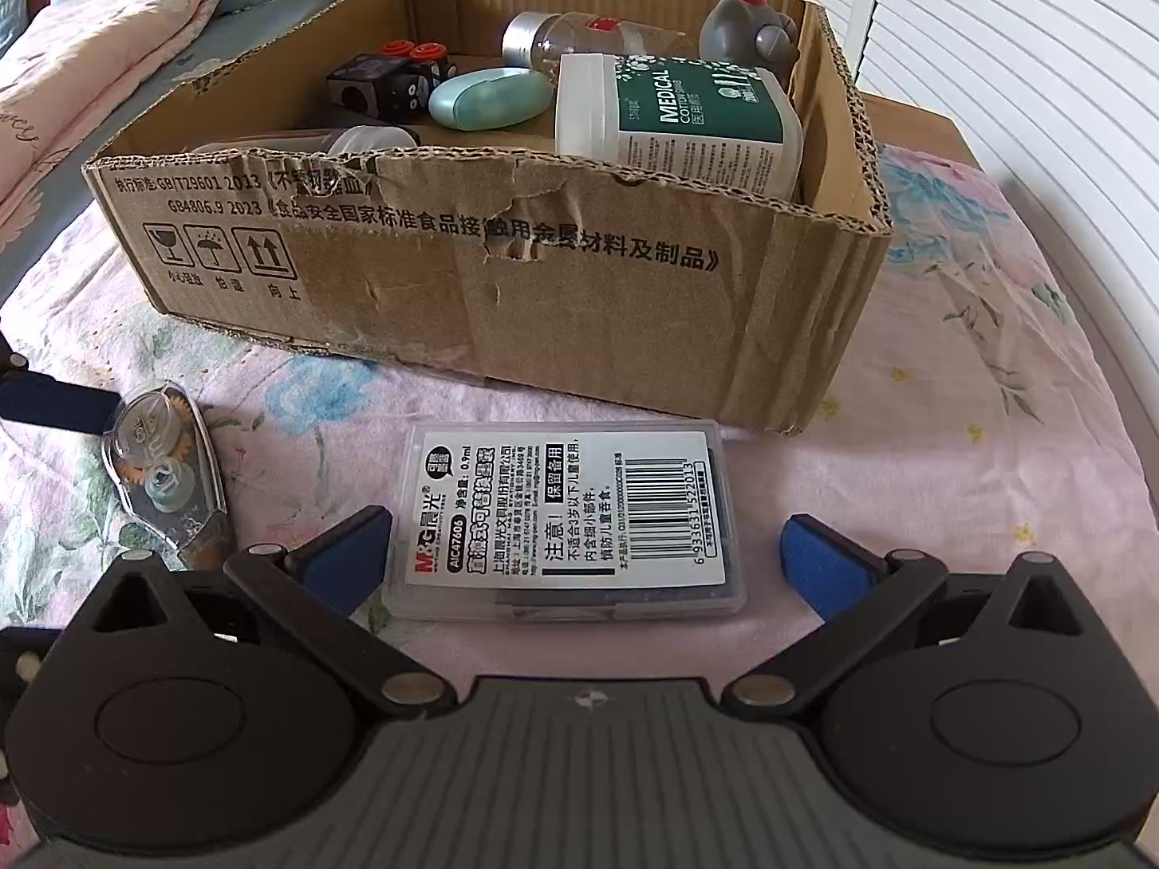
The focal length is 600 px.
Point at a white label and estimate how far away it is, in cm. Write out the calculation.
Location: (566, 517)
Edges: (406, 509), (715, 510)
Span in pixels = √((715 − 406)² + (510 − 509)²) = 309 px
Actual span ≈ 8.0 cm
Distance = focal length × actual span / span in pixels = 600 × 8.0 / 309 = 15.5 cm
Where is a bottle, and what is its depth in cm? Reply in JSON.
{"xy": [563, 37], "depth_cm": 25.0}
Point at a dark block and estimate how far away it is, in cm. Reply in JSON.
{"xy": [387, 80], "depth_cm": 24.7}
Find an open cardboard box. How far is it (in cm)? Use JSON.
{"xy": [532, 286], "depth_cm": 14.3}
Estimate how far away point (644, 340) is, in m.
0.148
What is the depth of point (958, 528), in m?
0.150
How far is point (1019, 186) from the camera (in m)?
0.378
